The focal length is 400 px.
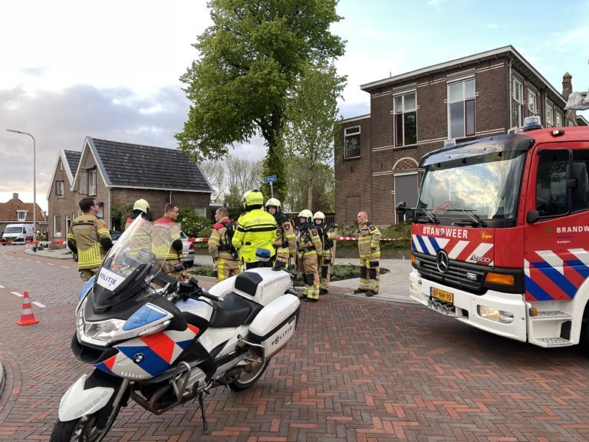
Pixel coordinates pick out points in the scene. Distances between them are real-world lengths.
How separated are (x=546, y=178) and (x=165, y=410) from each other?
4475 mm

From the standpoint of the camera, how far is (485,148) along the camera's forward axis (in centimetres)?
488

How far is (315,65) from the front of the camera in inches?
719

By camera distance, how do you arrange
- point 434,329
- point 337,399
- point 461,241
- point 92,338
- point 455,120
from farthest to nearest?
1. point 455,120
2. point 434,329
3. point 461,241
4. point 337,399
5. point 92,338

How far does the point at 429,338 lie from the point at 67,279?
11265 mm

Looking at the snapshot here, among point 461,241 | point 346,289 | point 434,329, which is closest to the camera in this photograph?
point 461,241

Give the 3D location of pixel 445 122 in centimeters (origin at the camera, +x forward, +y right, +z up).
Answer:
(1819, 689, 450)

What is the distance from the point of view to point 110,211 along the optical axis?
26.0 metres

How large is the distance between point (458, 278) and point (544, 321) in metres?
0.99

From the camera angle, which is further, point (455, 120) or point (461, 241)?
point (455, 120)

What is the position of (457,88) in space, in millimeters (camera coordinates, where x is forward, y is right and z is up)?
(17891, 7326, 5947)

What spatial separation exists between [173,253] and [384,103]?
59.4 feet

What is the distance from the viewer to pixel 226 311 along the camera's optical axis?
3238 mm

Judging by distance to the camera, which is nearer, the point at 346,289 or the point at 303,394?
the point at 303,394

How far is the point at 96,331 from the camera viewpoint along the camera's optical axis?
2.54 m

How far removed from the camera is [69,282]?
1187 cm

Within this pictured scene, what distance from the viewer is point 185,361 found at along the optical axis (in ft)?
9.37

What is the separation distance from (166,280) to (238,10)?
75.7 feet

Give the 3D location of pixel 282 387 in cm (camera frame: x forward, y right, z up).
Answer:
(404, -12, -168)

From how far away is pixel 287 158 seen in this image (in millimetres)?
17672

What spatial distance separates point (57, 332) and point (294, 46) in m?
19.3

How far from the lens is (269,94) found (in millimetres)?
21062

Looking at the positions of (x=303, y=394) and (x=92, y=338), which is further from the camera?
(x=303, y=394)
